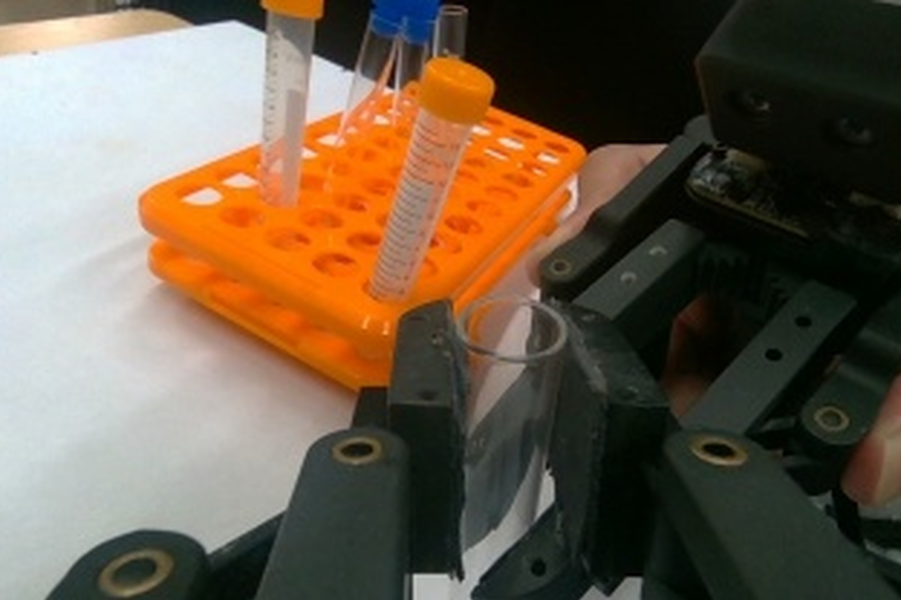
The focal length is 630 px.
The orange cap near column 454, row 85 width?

2.0 centimeters.

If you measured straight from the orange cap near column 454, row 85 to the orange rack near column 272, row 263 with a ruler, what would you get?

9.4 centimeters.

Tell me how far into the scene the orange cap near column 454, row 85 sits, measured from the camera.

17.4 centimeters.

